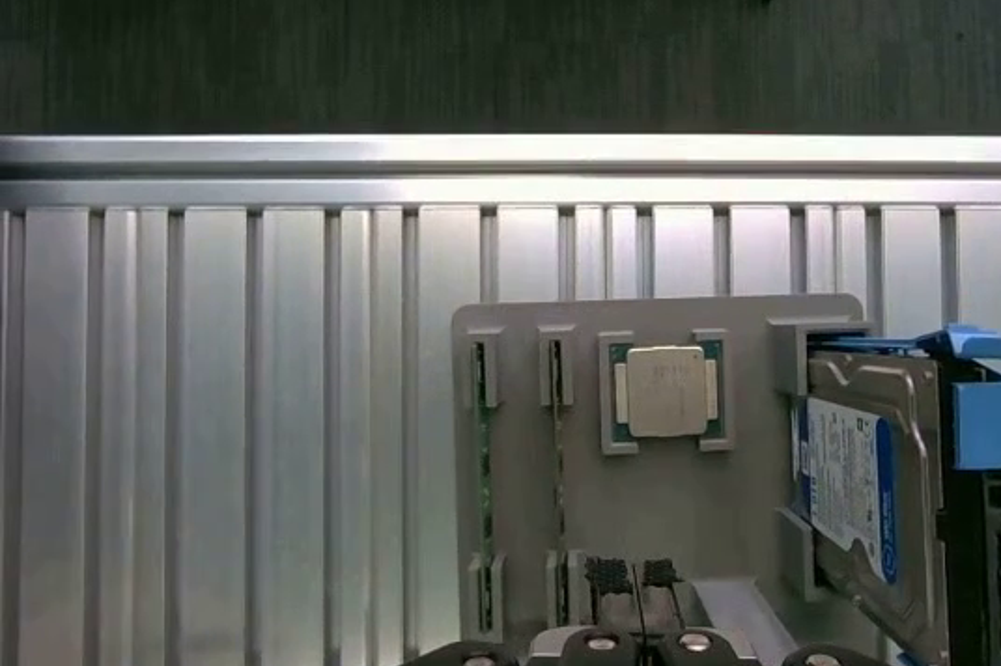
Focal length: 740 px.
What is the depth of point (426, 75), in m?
1.22
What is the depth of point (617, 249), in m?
0.38
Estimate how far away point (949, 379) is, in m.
0.22
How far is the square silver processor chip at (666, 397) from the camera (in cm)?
35.4
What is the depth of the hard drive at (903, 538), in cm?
25.2
